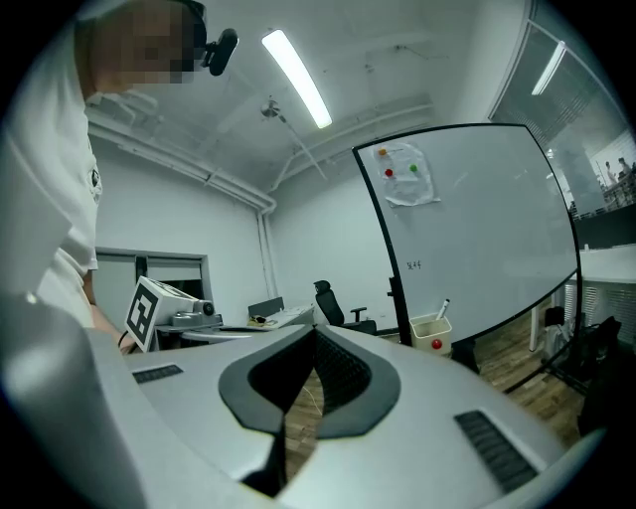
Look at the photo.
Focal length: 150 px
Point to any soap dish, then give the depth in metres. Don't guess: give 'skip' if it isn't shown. skip
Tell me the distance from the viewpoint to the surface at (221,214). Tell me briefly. 2.17 m from the camera.
